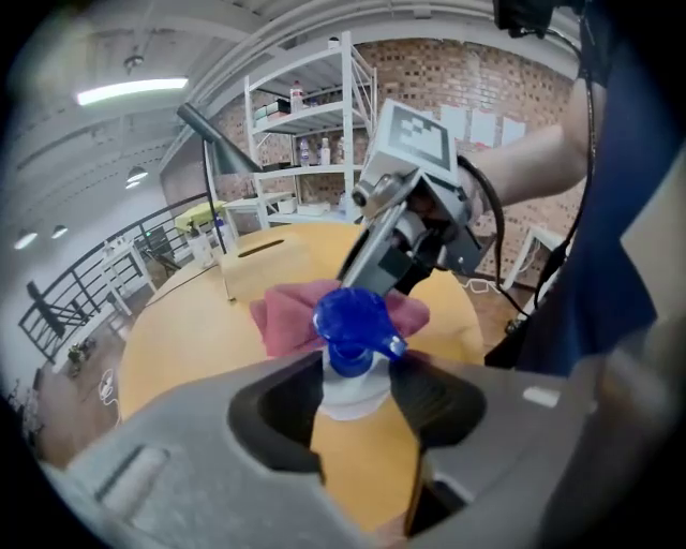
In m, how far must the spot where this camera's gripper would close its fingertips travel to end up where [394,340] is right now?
0.037

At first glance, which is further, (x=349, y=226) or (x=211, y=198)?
(x=349, y=226)

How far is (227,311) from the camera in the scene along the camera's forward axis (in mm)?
320

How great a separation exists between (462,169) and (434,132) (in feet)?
0.178

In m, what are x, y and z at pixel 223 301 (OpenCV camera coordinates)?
(-0.322, 0.075, 0.345)

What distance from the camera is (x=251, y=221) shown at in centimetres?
225.9

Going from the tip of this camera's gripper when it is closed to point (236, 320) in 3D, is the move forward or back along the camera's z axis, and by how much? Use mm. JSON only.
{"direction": "forward", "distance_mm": 194}

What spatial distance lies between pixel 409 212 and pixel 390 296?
6.8cm

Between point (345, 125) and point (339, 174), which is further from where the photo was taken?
point (339, 174)

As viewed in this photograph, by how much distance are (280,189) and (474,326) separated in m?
2.305

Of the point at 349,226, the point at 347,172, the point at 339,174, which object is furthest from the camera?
the point at 339,174

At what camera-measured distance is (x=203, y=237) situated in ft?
1.439

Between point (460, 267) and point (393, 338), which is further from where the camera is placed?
point (460, 267)

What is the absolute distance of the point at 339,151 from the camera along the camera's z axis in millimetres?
1017

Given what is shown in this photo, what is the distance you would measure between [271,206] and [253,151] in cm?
55.3

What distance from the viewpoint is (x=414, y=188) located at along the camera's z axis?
0.103 m

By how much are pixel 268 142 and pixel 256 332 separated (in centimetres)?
230.9

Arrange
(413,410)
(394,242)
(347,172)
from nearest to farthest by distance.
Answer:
(413,410) → (394,242) → (347,172)

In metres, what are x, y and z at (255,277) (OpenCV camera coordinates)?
(-0.233, 0.012, 0.363)

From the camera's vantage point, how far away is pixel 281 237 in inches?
17.67

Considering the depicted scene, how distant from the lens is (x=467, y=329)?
27.3 centimetres

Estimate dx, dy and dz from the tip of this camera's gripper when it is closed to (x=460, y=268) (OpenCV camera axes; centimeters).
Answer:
(9.1, -5.7, 1.9)

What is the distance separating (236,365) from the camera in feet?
0.732

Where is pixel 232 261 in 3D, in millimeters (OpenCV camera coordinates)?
(-291, -28, 345)

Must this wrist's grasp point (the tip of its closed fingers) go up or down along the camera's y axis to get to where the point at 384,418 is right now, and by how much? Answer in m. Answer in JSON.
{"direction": "down", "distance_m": 0.145}

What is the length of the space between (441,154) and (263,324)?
0.579ft

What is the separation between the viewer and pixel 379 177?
119 mm
